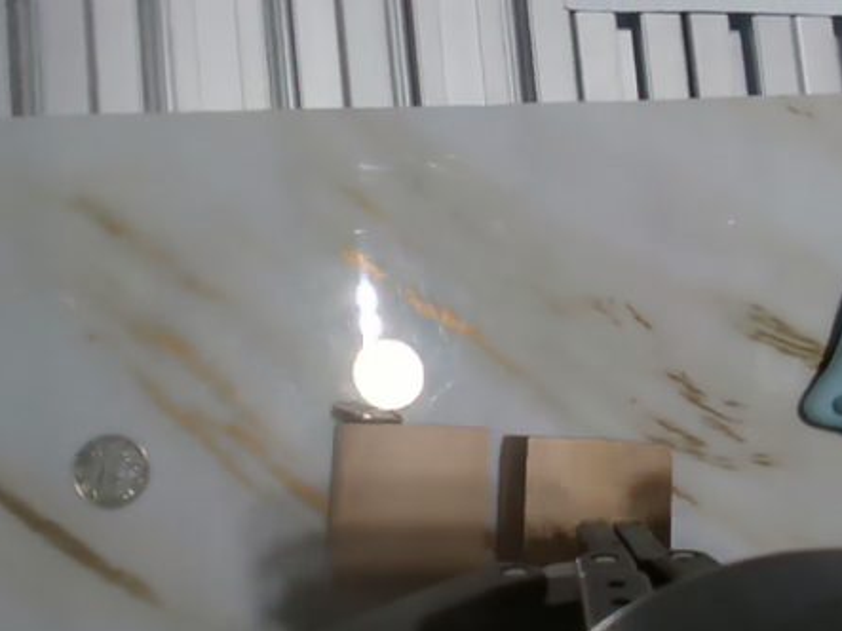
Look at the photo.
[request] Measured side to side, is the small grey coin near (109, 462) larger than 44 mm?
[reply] No
